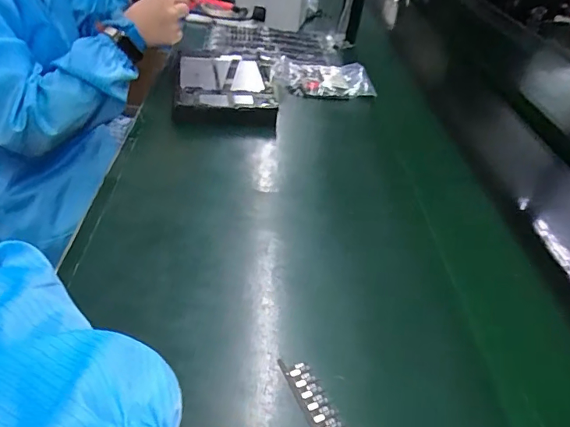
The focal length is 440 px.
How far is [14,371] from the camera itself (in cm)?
25.2

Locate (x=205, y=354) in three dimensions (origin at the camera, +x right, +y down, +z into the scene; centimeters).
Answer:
(-6.5, 11.4, 35.9)

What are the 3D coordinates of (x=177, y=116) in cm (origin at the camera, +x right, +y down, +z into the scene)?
(-16.1, -14.5, 67.0)

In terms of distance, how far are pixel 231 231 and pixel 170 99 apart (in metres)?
0.29

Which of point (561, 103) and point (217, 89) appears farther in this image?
point (561, 103)

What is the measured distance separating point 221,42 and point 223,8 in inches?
8.83

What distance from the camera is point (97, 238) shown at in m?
0.46

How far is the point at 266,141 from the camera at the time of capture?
2.227ft

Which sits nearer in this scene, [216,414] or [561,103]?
[216,414]

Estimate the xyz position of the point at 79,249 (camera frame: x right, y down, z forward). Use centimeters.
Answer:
(-20.2, 3.6, 43.7)

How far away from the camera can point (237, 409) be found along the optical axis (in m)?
0.33

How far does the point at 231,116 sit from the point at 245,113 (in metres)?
0.02

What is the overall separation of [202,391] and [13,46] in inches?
21.02

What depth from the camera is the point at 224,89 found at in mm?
697

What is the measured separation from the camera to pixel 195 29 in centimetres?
106.0

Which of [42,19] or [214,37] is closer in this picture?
[42,19]

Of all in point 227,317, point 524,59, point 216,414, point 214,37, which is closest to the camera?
point 216,414

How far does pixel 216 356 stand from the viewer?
0.36 metres

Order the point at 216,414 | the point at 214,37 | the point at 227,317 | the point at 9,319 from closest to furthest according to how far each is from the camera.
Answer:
1. the point at 9,319
2. the point at 216,414
3. the point at 227,317
4. the point at 214,37

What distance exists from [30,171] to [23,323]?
53.2 centimetres

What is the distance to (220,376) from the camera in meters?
0.34

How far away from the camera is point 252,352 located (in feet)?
1.20

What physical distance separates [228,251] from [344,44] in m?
0.82
